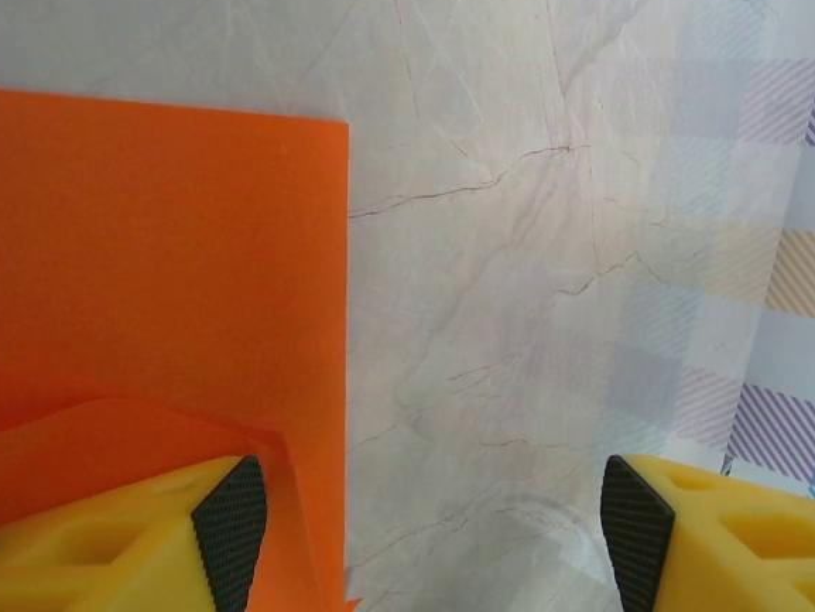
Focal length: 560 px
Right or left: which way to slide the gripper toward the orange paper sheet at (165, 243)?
left
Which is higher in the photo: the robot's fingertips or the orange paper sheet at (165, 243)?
the orange paper sheet at (165, 243)
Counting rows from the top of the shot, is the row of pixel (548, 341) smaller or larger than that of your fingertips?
smaller
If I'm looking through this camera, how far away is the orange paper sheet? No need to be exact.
8 centimeters
